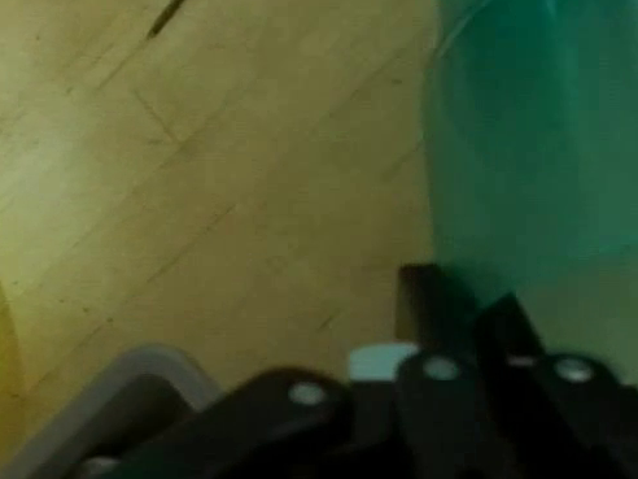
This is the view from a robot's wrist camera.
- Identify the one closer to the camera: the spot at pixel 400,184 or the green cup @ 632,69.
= green cup @ 632,69
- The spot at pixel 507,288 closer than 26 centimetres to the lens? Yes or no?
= yes
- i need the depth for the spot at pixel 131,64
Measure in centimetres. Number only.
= 27.7
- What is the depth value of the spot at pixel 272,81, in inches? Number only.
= 10.7
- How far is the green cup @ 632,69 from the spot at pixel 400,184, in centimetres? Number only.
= 12.5
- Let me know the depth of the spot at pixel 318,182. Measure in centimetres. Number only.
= 26.7
